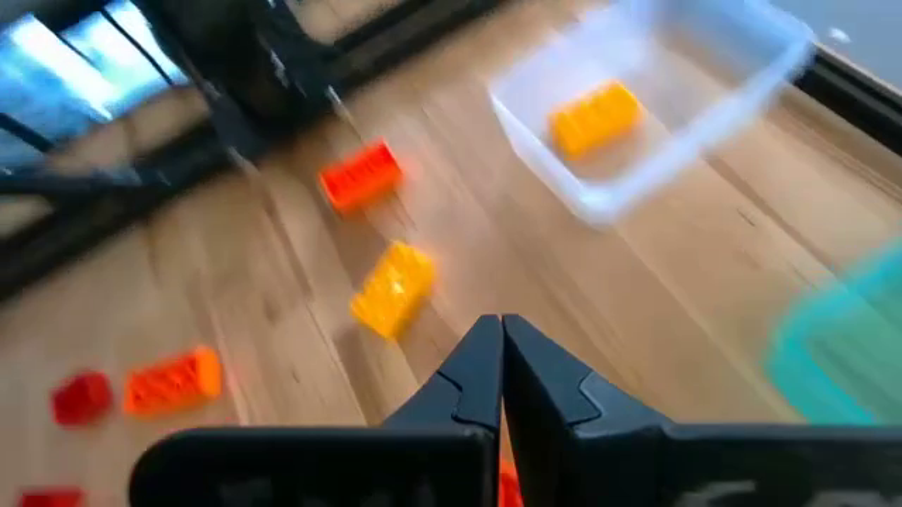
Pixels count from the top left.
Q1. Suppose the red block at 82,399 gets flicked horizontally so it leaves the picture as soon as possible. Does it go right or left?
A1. left

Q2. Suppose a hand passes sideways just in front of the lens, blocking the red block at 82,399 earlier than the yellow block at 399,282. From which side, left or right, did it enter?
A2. left

